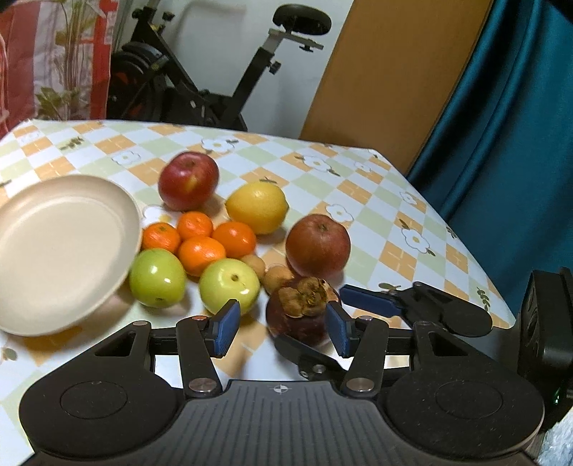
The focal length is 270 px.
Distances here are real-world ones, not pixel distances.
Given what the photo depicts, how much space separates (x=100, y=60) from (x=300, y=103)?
0.943 metres

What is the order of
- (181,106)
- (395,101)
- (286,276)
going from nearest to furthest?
(286,276)
(395,101)
(181,106)

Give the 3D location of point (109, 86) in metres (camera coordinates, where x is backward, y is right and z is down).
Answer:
(-0.904, -0.801, -0.726)

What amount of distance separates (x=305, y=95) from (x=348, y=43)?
68.7cm

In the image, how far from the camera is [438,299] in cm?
18.9

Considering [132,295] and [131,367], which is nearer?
[131,367]

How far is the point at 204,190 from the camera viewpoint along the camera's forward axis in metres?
0.265

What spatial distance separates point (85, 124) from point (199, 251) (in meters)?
0.405

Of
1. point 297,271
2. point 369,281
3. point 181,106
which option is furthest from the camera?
point 181,106

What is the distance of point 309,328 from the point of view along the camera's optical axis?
0.182 meters

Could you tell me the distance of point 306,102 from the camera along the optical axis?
3.813 ft

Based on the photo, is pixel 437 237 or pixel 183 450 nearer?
pixel 183 450

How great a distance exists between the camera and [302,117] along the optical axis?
121.5cm

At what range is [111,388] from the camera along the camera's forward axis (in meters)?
0.051

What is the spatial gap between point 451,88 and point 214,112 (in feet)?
2.892

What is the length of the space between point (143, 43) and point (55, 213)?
1.062 metres

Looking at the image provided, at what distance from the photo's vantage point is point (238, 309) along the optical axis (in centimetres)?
13.9

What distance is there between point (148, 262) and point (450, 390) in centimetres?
19.4

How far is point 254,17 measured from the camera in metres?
0.907

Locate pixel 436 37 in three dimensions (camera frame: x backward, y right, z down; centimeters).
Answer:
(-42.2, 37.4, -49.4)

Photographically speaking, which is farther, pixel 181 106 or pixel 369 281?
pixel 181 106

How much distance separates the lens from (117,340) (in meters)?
0.076

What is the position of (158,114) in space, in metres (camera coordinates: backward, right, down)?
(-1.015, -0.552, -0.574)
